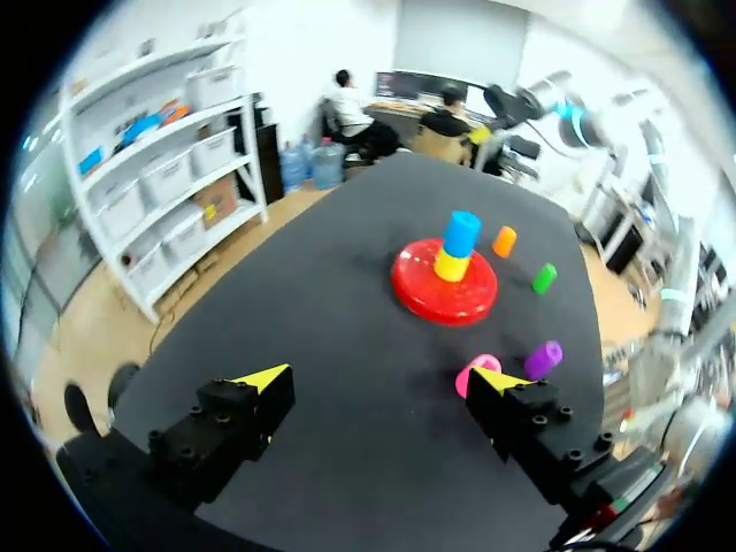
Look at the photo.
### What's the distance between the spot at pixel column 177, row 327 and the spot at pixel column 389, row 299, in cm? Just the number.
34.6

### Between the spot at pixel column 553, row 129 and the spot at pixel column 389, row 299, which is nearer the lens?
spot at pixel column 389, row 299

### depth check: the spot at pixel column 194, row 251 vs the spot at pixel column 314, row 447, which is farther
spot at pixel column 194, row 251

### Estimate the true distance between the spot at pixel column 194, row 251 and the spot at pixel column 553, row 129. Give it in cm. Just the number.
323.0

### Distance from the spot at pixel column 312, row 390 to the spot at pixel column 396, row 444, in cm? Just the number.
11.3

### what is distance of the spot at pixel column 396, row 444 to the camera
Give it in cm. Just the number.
21.7

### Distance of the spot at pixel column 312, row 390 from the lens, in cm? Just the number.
25.4

